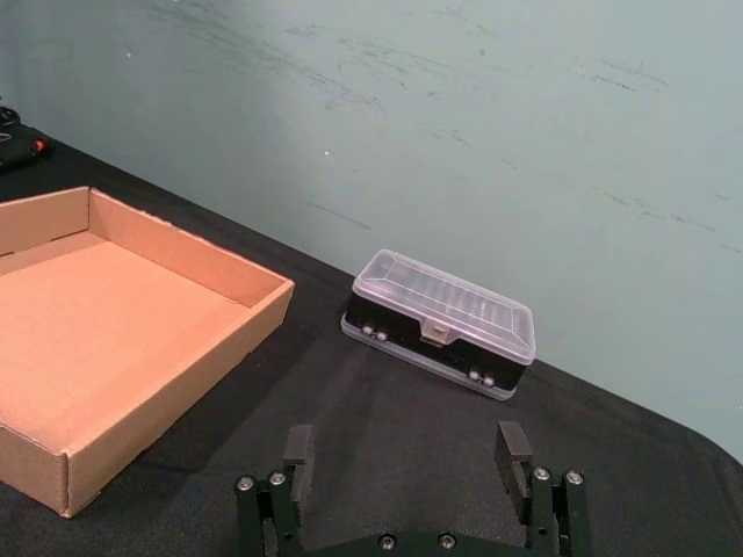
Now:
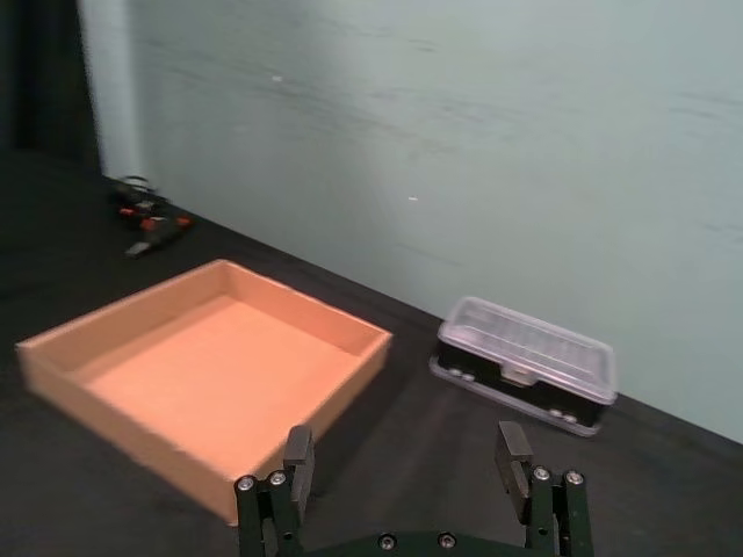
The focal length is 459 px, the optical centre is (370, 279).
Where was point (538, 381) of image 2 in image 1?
[457, 339]
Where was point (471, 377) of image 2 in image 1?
[384, 336]
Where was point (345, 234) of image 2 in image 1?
[249, 189]
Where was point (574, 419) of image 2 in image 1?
[492, 381]
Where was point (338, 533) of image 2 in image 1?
[212, 519]
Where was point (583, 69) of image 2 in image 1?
[512, 24]
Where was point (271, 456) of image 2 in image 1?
[119, 422]
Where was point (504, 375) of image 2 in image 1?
[422, 333]
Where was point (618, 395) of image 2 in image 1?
[532, 359]
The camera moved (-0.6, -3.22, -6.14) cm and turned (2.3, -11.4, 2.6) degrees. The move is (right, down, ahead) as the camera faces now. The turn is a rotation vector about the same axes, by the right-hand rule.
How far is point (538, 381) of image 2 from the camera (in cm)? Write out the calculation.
Same point in image 1: (457, 339)
Lens distortion: small
Corrected for the turn = (457, 339) rotated by (-2.3, 11.4, -2.6) degrees = (561, 356)
Parallax in y = 356 - 381 = -25 px
Pixels from centre = 356 - 279 = 77 px
Depth = (focal length · move down - pixels from centre · move ahead) / parallax = (459 · (-3.22) - 77 · (-6.14)) / (-25) = (-1477.98 - (-472.78)) / (-25) = -1005.2 / (-25) = 40.2 cm
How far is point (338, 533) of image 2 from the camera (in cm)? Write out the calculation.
Same point in image 1: (212, 519)
Lens distortion: small
Corrected for the turn = (212, 519) rotated by (-2.3, 11.4, -2.6) degrees = (317, 536)
Parallax in x = 317 - 338 = -21 px
Pixels from centre = 317 - 370 = -53 px
Depth = (focal length · move right - pixels from centre · move ahead) / parallax = (459 · (-0.6) - (-53) · (-6.14)) / (-21) = (-275.4 - 325.42) / (-21) = -600.82 / (-21) = 28.6 cm
